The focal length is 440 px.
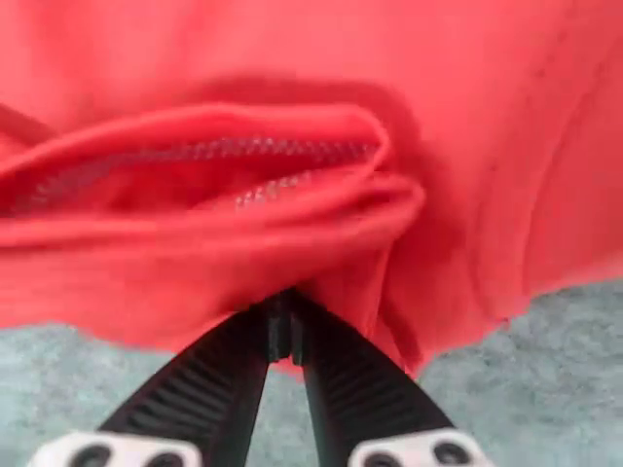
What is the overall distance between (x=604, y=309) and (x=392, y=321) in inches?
2.40

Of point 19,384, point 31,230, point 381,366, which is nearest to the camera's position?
point 381,366

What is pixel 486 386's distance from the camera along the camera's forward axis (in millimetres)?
144

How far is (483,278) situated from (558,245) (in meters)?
0.020

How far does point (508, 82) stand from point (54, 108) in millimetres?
108

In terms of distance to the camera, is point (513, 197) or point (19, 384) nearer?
point (513, 197)

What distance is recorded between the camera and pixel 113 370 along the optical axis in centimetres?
14.8

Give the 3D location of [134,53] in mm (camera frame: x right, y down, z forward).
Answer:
(-42, -41, 100)

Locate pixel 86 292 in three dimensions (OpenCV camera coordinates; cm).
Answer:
(-6.7, 1.7, 12.6)

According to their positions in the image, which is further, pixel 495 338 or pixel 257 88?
pixel 495 338

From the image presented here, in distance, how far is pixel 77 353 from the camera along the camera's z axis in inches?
5.71

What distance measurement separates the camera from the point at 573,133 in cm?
10.2

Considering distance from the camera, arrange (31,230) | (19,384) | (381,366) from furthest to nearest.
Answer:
(19,384)
(31,230)
(381,366)

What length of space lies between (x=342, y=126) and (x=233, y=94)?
27mm

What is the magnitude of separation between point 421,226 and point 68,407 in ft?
0.461

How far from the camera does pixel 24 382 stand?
0.503 ft

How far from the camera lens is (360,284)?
0.407 ft

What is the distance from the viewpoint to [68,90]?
4.15 inches

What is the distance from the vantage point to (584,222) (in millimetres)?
110

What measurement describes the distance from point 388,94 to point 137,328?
9.9 centimetres

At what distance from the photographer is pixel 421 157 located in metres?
0.109

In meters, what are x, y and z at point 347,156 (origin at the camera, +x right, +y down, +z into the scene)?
(0.006, -0.019, 0.110)

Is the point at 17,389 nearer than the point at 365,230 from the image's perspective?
No
